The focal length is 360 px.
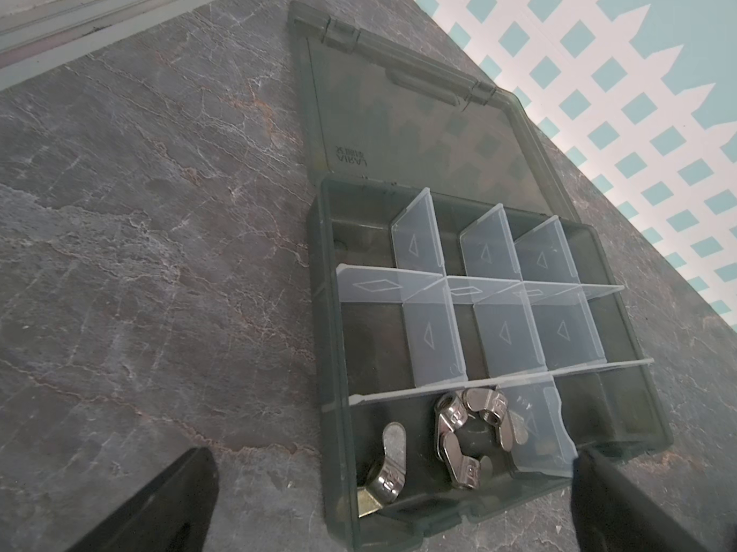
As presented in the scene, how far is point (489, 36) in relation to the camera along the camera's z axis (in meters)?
0.480

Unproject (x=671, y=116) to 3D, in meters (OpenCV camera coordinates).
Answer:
(0.398, -0.196, 0.444)

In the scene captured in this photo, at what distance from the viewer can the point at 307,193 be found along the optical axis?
0.276 metres

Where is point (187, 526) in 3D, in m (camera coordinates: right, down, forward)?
(-0.045, 0.059, 0.095)

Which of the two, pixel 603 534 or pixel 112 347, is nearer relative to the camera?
pixel 603 534

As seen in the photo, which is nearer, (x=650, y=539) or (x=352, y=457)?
(x=650, y=539)

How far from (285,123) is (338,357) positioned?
192 mm

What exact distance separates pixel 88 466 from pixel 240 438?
0.210 feet

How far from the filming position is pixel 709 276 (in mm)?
552

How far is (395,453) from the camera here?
21.6 centimetres

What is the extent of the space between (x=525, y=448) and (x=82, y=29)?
0.414 m

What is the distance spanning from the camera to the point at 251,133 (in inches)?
10.76

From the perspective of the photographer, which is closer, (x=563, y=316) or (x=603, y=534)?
(x=603, y=534)

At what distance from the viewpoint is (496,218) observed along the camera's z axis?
0.934 ft

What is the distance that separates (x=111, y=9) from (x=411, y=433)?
36.4 cm

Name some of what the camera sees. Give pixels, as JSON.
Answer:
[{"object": "dark grey organizer box", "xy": [325, 346]}]

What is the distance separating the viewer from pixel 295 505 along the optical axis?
0.661ft

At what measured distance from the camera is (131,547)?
0.077 meters
